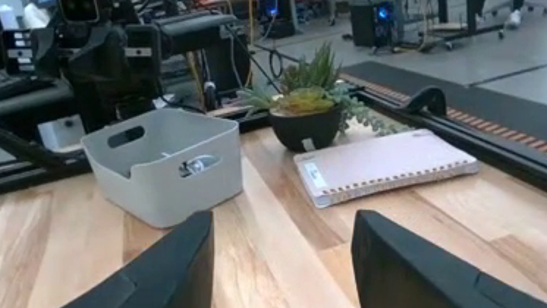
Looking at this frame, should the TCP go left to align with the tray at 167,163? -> yes
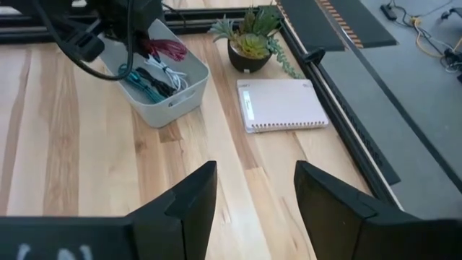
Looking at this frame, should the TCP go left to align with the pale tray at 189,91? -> yes
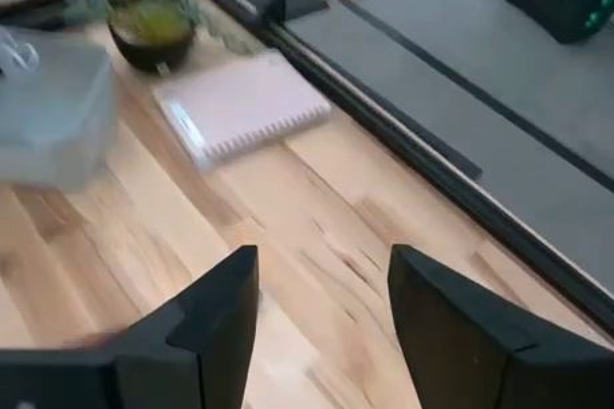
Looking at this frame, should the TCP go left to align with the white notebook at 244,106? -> yes
